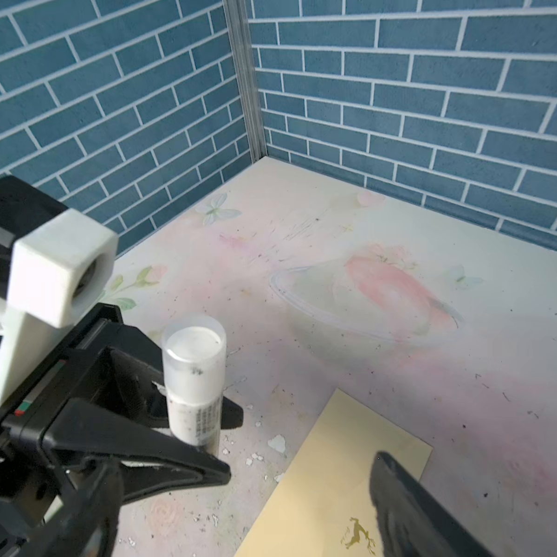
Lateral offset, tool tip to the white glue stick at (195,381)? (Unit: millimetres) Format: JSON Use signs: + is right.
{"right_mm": -16}
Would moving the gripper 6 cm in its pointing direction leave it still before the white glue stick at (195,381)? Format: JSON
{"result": false}
